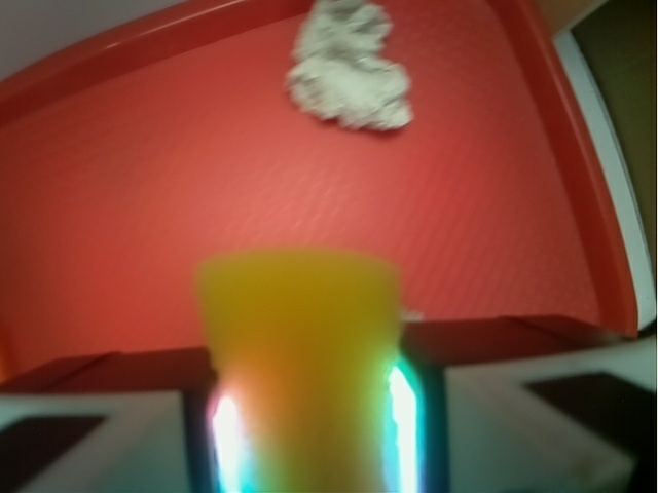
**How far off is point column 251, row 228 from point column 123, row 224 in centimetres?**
The straight-line distance between point column 123, row 224 and point column 251, row 228 is 7.5 centimetres.

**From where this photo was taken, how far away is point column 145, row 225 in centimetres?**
Looking through the camera, point column 145, row 225 is about 19.5 centimetres away.

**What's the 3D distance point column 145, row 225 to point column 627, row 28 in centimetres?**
The actual distance between point column 145, row 225 and point column 627, row 28 is close to 31.2 centimetres.

